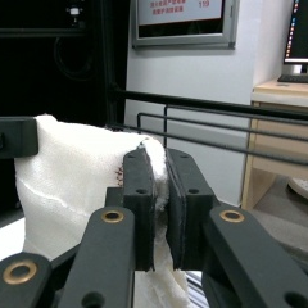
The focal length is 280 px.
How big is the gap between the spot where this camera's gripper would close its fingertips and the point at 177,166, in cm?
1.8

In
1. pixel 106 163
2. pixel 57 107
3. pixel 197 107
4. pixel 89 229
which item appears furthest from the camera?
pixel 57 107

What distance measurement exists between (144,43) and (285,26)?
75.1 cm

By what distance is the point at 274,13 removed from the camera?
1345 mm

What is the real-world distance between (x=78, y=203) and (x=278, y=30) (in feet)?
5.257

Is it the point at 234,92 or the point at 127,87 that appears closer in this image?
the point at 234,92

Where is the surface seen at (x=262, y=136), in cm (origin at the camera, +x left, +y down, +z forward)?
(-53.6, -8.7, 143.5)

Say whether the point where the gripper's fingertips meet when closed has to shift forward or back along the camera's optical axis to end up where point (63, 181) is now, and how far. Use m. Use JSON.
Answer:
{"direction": "forward", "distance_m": 0.051}

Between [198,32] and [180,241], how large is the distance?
1487 mm

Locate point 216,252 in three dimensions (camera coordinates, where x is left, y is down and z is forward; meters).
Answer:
(-0.014, 0.023, 0.067)

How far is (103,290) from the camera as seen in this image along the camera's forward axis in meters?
0.047

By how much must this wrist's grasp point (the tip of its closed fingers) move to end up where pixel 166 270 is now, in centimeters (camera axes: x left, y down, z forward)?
(-0.5, 3.7, -0.9)

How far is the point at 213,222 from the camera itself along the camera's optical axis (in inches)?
2.70

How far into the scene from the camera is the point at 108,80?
1492 mm

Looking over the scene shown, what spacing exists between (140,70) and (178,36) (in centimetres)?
33.6

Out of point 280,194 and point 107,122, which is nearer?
point 107,122

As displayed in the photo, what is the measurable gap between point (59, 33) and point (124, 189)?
56.55 inches

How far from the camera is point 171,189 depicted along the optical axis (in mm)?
92

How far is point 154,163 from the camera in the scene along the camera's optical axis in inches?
4.29

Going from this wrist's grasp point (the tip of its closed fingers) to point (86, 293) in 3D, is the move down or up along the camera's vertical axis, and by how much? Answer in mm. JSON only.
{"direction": "down", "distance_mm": 17}

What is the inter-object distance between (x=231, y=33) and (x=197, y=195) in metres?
1.409

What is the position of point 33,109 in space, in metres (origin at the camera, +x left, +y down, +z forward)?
(0.637, -0.235, 1.431)

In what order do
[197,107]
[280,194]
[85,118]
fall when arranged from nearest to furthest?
[197,107]
[85,118]
[280,194]

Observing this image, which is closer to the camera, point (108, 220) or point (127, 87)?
point (108, 220)

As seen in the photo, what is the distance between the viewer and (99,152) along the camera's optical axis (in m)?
0.144

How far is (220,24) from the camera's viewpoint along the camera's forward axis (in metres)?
1.335

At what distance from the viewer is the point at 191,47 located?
1468 millimetres
